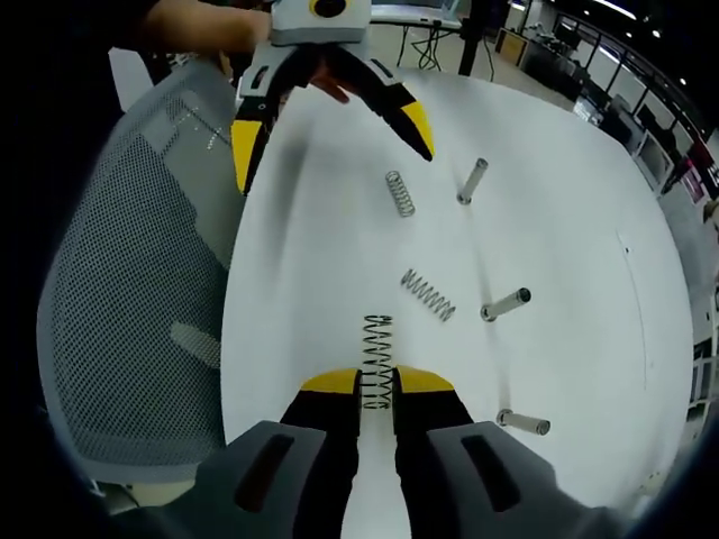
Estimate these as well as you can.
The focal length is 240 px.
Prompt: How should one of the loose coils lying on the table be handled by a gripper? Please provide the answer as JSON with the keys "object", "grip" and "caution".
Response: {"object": "loose coil spring", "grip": "close the jaws gently across the sides of the coil", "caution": "avoid squeezing hard, as the coil may deform or slip away"}

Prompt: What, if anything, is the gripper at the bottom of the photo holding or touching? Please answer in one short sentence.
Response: The gripper has a coiled spring between its yellow-tipped jaws.

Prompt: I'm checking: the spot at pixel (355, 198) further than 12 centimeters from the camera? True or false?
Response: true

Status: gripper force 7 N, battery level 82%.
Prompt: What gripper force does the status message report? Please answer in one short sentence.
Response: The reported gripper force is 7 N.

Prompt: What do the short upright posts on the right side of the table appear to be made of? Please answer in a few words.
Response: Shiny metal.

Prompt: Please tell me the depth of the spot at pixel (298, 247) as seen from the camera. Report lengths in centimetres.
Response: 21.1

